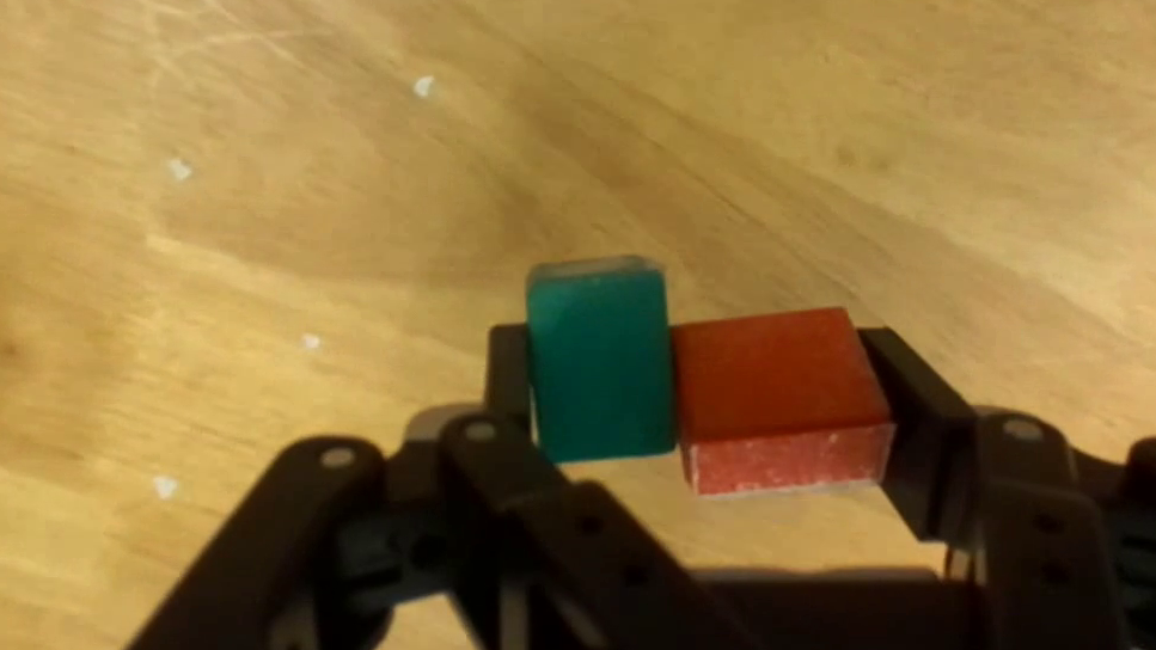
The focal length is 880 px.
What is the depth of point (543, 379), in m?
0.157
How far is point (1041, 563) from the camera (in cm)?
8.9
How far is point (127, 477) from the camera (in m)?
0.230
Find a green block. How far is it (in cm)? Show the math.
Location: (598, 319)
Opposite edges: (592, 260), (609, 458)
Size in pixels = sqrt((609 - 592)**2 + (458 - 260)**2) = 199 px
Physical size ~ 3.6 cm
Depth = focal length * physical size / size in pixels = 880 * 3.6 / 199 = 15.9 cm
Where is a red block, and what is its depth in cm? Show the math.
Location: (778, 393)
Opposite edges: (678, 411), (883, 391)
Size in pixels = sqrt((883 - 678)**2 + (411 - 391)**2) = 206 px
Physical size ~ 3.4 cm
Depth = focal length * physical size / size in pixels = 880 * 3.4 / 206 = 14.5 cm
